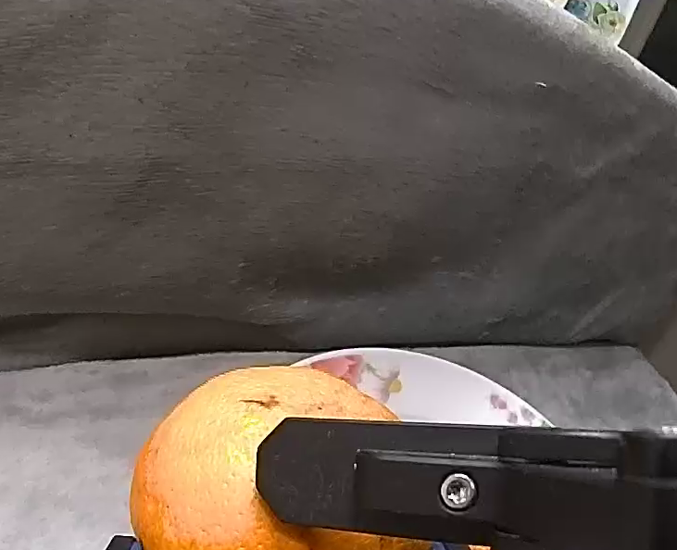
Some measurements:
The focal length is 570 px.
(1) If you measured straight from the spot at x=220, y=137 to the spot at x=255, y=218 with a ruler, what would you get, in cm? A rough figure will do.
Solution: Approx. 4 centimeters
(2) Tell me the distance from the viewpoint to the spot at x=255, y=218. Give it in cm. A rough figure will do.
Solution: Approx. 21 centimeters
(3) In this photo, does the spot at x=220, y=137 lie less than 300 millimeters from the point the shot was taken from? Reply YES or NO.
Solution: YES
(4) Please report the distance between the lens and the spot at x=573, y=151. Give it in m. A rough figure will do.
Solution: Approx. 0.27 meters
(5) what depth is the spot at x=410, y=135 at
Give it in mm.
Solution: Approx. 218 millimeters
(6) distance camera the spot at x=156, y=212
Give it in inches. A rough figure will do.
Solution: Approx. 7 inches
